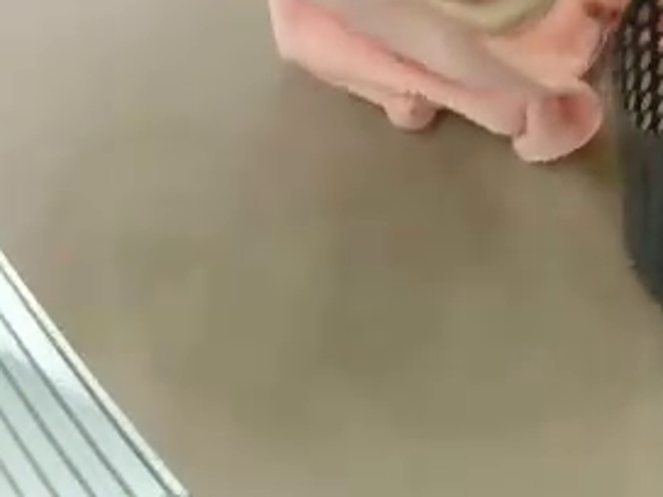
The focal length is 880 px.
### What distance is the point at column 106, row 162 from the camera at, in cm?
approximately 80.3 cm

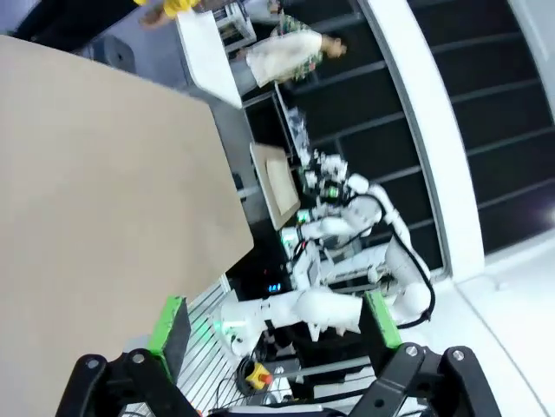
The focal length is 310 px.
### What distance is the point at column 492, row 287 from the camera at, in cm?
approximately 326.9 cm

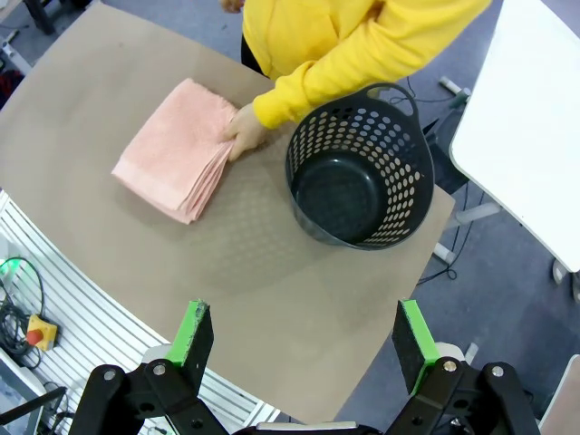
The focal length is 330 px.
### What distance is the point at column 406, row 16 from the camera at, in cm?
approximately 38.2 cm

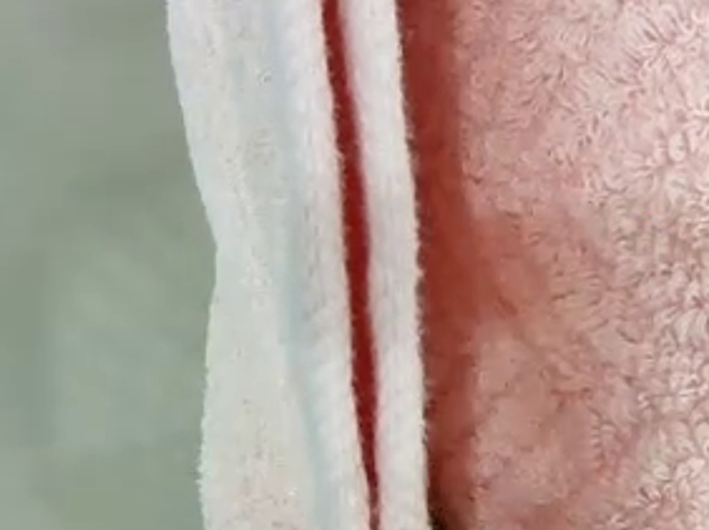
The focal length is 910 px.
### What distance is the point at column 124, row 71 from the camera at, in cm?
approximately 45.4 cm

